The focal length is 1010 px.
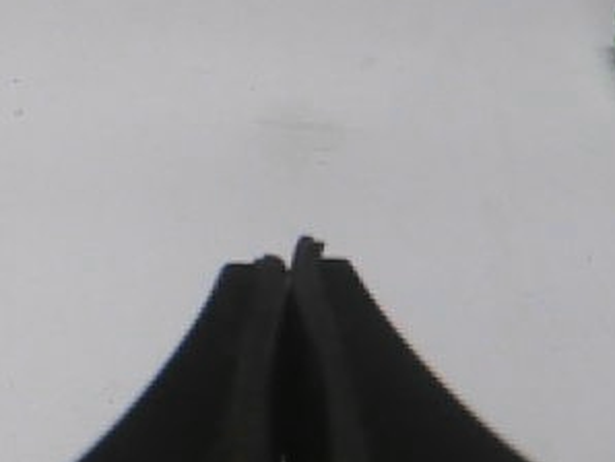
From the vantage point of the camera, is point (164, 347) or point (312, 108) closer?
point (164, 347)

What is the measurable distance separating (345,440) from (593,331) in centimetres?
34.0

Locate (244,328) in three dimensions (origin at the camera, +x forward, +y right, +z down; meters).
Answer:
(0.102, -0.006, 0.010)

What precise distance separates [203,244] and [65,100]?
0.328 feet

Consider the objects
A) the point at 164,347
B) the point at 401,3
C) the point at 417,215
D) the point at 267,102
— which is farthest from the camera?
the point at 401,3

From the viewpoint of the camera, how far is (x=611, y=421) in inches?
14.96

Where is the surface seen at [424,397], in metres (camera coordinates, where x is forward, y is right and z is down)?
(0.087, 0.010, 0.014)

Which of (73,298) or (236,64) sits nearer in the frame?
(73,298)

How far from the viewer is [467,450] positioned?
0.078m

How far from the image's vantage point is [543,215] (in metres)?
0.432

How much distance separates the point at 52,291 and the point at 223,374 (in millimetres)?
314

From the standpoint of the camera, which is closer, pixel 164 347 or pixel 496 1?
pixel 164 347

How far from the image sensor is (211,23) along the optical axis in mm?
485

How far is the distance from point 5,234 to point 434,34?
8.84 inches

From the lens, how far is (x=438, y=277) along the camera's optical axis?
410mm

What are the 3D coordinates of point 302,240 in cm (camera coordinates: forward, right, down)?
(41.5, -0.2, 0.4)

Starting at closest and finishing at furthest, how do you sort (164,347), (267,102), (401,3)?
1. (164,347)
2. (267,102)
3. (401,3)

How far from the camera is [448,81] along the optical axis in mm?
473

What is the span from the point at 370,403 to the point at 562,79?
0.420 m

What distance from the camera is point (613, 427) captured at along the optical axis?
1.241 ft

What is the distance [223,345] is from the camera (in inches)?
3.87

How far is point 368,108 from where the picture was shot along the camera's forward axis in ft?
1.510

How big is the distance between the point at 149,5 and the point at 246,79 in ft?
0.226
